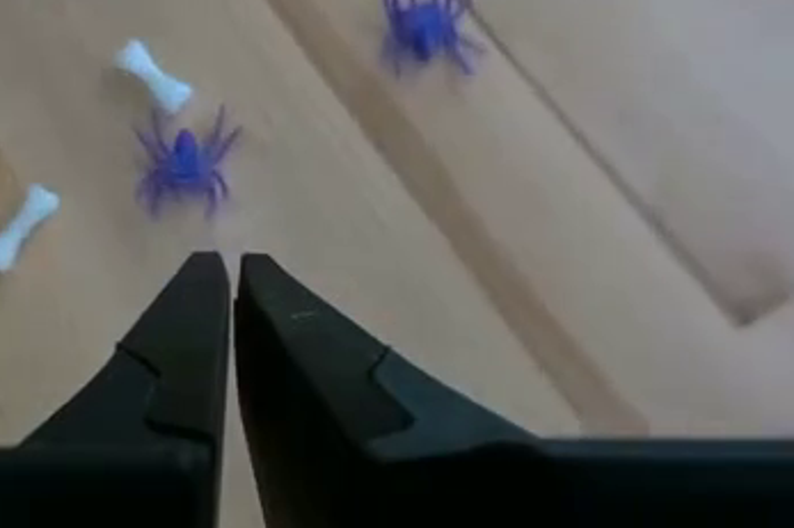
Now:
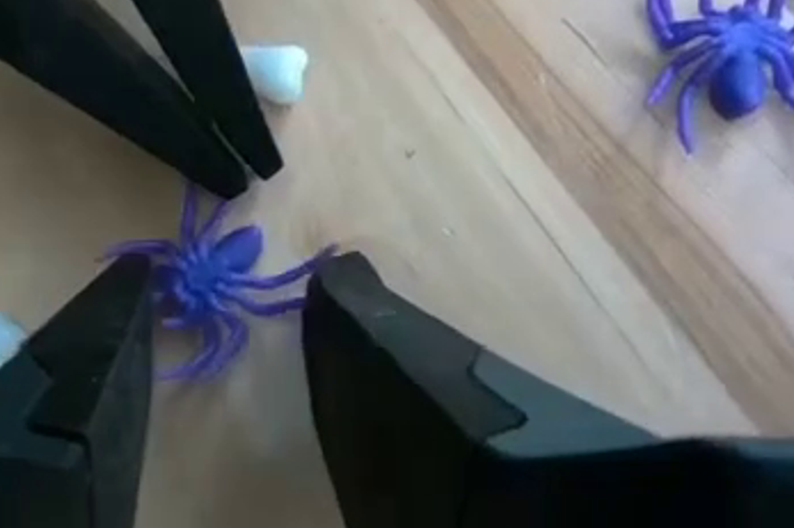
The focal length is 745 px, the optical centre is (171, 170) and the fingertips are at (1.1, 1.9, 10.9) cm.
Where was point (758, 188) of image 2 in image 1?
[433, 95]
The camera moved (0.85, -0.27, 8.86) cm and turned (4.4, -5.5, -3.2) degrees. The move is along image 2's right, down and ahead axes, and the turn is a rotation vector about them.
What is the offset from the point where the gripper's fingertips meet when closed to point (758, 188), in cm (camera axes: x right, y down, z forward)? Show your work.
Same point in image 1: (433, 95)
Lens distortion: small
Without the rotation = (433, 95) rotated by (-4.4, 5.5, 3.2) degrees = (518, 168)
Shift in x = 518 − 758 = -240 px
Pixels from centre = 518 − 171 = 347 px
Depth = (focal length × move right − pixels from centre × move ahead) / shift = (745 × 0.85 − 347 × 8.86) / (-240) = (633.25 − 3074.42) / (-240) = -2441.17 / (-240) = 10.2 cm
Right of the camera ≈ 8.2 cm
Down from the camera ≈ 0.3 cm
Offset = (right, down, depth) − fingertips = (8.2, 0.3, 10.2) − (1.1, 1.9, 10.9) = (7.1, -1.6, -0.7) cm
Between the fingers? no
